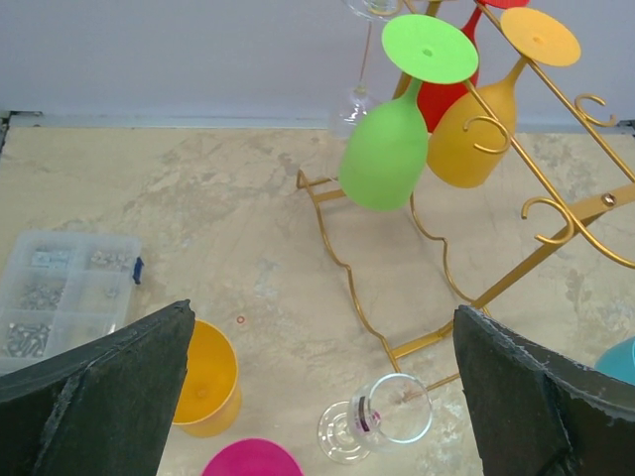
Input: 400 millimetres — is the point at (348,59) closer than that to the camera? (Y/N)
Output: N.
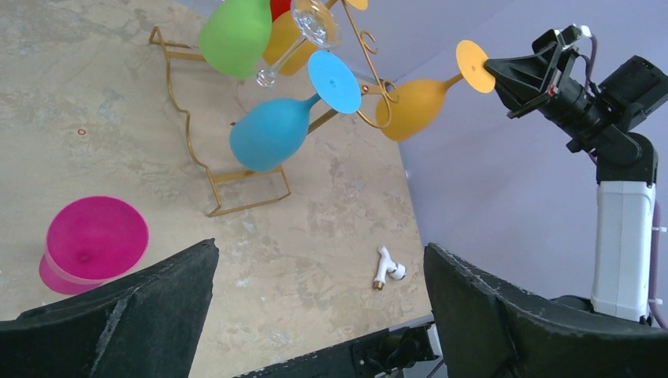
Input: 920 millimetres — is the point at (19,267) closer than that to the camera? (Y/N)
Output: Y.
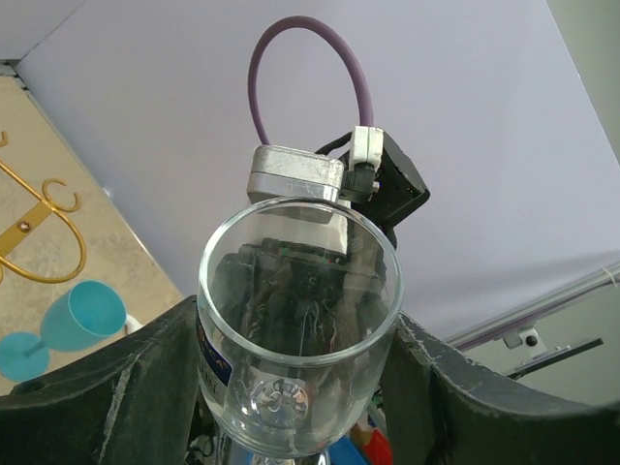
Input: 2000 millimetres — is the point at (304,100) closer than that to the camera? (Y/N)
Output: Y.
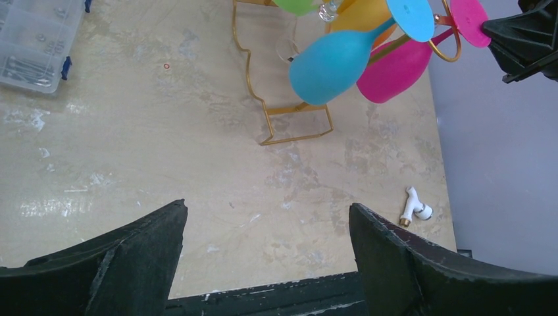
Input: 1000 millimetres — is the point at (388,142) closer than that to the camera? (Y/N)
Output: Y.
